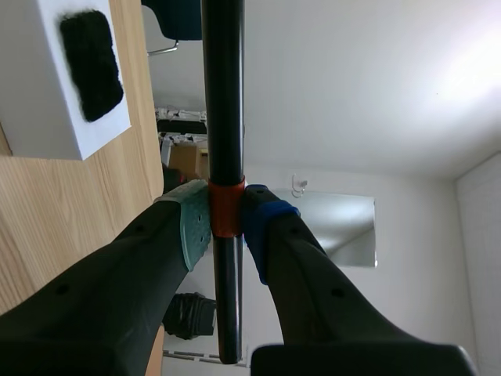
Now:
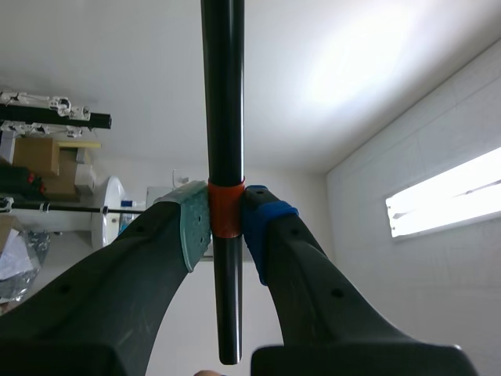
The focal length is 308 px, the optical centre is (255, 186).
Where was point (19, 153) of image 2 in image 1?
[173, 158]
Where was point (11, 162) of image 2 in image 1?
[167, 165]
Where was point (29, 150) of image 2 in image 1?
[179, 155]
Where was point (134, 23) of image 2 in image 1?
[269, 44]
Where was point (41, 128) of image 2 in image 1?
[191, 138]
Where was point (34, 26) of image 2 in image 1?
[194, 57]
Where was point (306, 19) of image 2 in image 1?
[437, 17]
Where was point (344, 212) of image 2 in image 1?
[480, 222]
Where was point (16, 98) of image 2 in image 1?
[177, 114]
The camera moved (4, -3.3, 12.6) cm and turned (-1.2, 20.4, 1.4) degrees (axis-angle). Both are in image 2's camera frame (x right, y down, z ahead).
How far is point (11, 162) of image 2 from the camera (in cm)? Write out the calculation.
In image 1: (167, 165)
Lens distortion: too large to triangulate
Depth by eye: about 192.5 cm
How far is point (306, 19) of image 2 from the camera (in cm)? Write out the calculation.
In image 1: (437, 17)
Lens distortion: small
Corrected for the turn = (437, 17) rotated by (1.2, -20.4, -1.4) degrees = (308, 28)
Shift in y = 28 - 19 = 9 px, too small to triangulate
Depth by eye: about 124.9 cm
